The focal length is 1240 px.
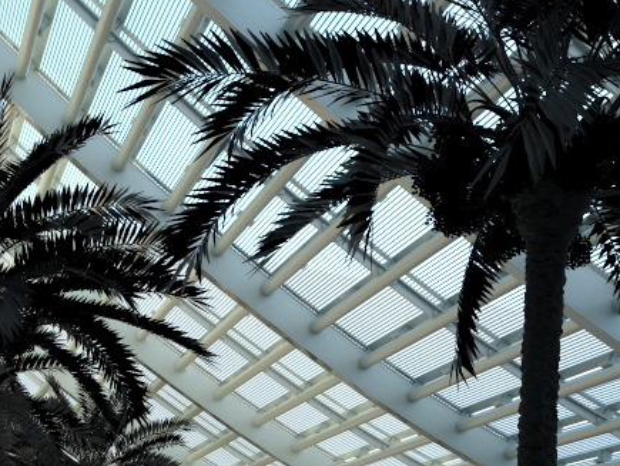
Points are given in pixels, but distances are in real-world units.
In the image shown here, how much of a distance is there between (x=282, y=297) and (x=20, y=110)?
473 cm

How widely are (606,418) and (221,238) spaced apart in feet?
20.5

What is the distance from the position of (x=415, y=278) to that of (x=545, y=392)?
975 centimetres

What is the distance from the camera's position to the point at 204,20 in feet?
50.0

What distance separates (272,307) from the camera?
1935cm

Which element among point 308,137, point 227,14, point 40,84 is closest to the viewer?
point 308,137

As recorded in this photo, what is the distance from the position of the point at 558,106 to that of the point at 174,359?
19.7 m

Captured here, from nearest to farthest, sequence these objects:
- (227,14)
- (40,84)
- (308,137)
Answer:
(308,137)
(227,14)
(40,84)

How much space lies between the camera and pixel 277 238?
9.24m

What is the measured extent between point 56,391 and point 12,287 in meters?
14.8

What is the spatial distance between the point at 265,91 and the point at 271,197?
27.5 ft

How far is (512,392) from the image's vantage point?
60.6 ft

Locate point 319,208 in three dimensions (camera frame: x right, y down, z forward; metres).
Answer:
(0.08, -0.16, 9.09)

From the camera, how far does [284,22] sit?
13.8 metres

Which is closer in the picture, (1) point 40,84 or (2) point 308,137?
(2) point 308,137

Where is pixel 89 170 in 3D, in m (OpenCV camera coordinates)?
(-3.26, -0.89, 19.06)

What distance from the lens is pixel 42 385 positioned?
3308 centimetres

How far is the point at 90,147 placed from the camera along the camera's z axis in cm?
1917

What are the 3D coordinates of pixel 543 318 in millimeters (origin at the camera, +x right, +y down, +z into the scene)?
(1400, 509, 7371)

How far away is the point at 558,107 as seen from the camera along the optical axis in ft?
19.2

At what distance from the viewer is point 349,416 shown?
22.5 meters

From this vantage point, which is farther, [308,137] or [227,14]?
[227,14]
